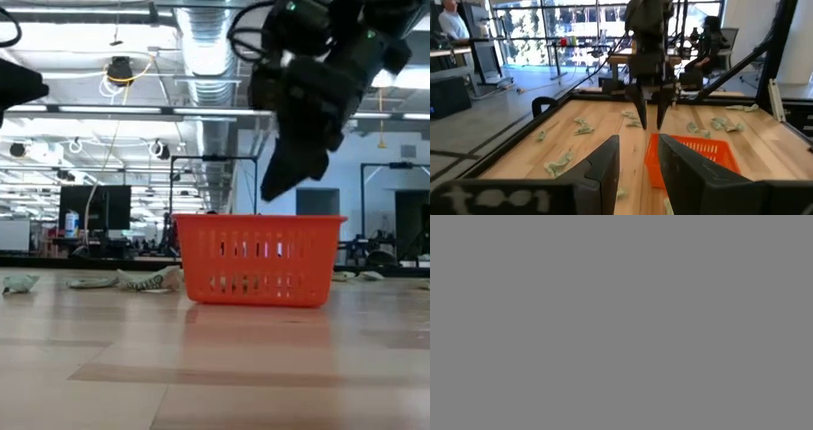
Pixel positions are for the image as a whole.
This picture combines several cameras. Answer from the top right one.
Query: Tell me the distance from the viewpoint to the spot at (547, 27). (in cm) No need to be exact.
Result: Approximately 433 cm.
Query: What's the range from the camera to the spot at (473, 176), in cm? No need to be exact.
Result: Roughly 37 cm.
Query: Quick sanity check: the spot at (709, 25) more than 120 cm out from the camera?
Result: Yes.
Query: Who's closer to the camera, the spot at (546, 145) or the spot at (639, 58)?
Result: Going with the spot at (639, 58).
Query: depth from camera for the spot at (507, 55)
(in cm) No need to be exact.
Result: About 467 cm.
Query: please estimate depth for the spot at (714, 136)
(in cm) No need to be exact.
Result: The depth is 51 cm.
